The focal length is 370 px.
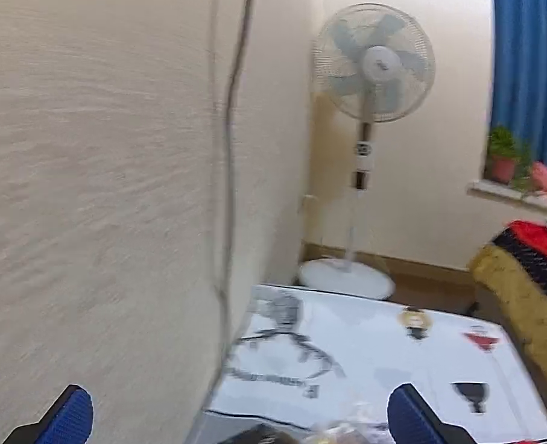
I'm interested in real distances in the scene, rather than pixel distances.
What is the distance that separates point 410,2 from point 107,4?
5.458ft

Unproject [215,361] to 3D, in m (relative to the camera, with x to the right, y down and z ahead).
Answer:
(-0.069, 0.167, 0.421)

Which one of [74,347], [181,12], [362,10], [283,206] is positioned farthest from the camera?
[362,10]

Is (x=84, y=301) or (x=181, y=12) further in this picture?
(x=181, y=12)

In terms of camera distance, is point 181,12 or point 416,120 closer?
point 181,12

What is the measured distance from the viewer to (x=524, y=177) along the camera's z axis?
1738 mm

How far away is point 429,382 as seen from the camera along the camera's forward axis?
45.8 centimetres

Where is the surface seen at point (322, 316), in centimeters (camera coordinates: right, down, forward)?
(8.4, 15.6, 60.2)

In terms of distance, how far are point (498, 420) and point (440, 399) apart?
9.2cm

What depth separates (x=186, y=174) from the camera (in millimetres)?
276

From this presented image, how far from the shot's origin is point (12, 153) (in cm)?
10.8

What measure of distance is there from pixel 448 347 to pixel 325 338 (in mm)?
212

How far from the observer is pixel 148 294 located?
23.4 cm

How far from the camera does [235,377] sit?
0.440 metres

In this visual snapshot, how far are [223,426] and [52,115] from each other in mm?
357

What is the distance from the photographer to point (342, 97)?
1.263m

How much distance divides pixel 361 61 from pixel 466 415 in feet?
3.582

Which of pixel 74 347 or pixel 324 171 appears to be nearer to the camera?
pixel 74 347

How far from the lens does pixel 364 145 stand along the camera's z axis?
1.342m

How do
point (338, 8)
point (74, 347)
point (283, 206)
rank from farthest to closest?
point (338, 8)
point (283, 206)
point (74, 347)

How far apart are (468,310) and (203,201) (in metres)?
1.292

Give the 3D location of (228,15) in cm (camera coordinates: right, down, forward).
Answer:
(-3.8, -19.7, 31.1)

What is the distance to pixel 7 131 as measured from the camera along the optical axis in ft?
0.340
